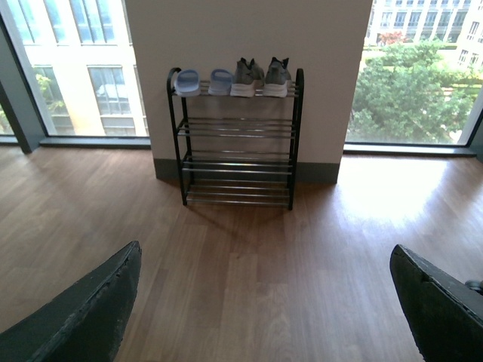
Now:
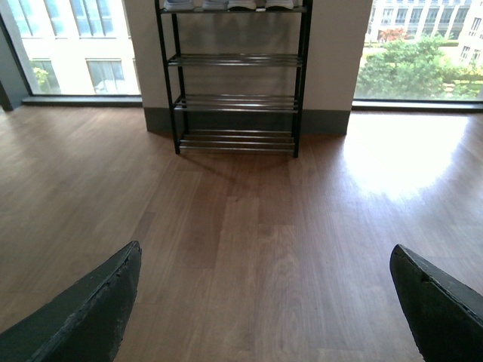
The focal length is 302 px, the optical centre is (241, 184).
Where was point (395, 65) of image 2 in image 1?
[393, 69]
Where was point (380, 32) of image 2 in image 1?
[379, 35]
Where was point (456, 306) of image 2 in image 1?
on the gripper
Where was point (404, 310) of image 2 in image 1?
on the gripper
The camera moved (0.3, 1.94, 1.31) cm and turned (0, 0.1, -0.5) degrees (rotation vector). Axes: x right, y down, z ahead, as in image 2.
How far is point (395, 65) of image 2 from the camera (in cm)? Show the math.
Same point in image 1: (393, 69)
Lens distortion: small
Corrected for the turn = (393, 69) rotated by (0, -0.1, 0.5) degrees = (393, 70)
Parallax in y = 70 - 65 = 5 px, too small to triangulate
Estimated depth ≈ 149.2 cm
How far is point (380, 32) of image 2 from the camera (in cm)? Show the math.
Same point in image 1: (379, 35)
Lens distortion: small
Corrected for the turn = (379, 35) rotated by (0, -0.1, 0.5) degrees = (380, 36)
Parallax in y = 36 - 32 = 4 px, too small to triangulate
Estimated depth ≈ 141.6 cm
